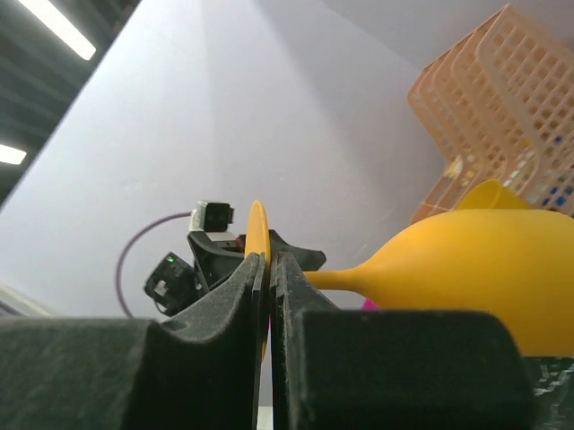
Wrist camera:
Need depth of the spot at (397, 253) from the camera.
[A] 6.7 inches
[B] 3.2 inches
[A] 6.7 inches
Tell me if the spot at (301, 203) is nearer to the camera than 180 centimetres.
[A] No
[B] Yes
[B] Yes
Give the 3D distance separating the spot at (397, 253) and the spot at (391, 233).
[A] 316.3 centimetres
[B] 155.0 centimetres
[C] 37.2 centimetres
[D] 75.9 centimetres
[D] 75.9 centimetres
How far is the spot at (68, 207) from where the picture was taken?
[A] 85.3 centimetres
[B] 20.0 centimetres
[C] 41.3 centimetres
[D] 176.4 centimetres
[A] 85.3 centimetres
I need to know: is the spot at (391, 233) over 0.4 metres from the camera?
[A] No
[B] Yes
[B] Yes
